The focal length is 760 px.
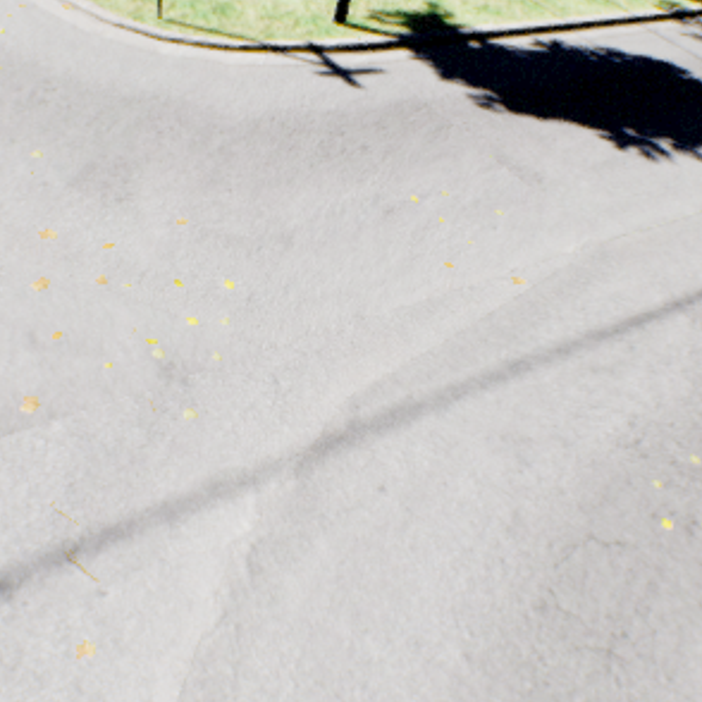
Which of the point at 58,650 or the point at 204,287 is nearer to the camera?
the point at 58,650

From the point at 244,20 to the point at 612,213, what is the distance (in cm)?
535

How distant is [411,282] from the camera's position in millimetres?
6905

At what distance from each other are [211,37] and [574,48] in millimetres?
5883

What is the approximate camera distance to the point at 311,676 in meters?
4.38

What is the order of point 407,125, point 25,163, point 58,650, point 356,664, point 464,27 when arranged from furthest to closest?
1. point 464,27
2. point 407,125
3. point 25,163
4. point 356,664
5. point 58,650

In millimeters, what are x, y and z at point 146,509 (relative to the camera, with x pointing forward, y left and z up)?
(4814, 1288, -973)

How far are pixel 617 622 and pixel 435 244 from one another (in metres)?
3.69

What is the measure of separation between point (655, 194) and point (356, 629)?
21.7 feet

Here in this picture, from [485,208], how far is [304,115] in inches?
92.6

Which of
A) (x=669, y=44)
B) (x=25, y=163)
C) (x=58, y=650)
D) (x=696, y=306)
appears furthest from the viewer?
(x=669, y=44)

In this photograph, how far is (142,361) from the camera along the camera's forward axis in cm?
560

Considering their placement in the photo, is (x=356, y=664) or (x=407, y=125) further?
(x=407, y=125)

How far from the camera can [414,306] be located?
6.69 m

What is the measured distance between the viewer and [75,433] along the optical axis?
5064mm

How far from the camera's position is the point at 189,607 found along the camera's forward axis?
14.7ft

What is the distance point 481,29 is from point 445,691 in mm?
9670

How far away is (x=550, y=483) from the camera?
18.7 feet

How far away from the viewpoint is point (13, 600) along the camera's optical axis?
4262 millimetres

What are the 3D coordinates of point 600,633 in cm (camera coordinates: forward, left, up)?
(497, -152, -171)

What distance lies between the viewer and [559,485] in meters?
5.69

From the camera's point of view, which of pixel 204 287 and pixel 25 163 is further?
pixel 25 163

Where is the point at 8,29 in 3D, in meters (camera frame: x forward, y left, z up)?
(8.49, 4.05, 3.80)
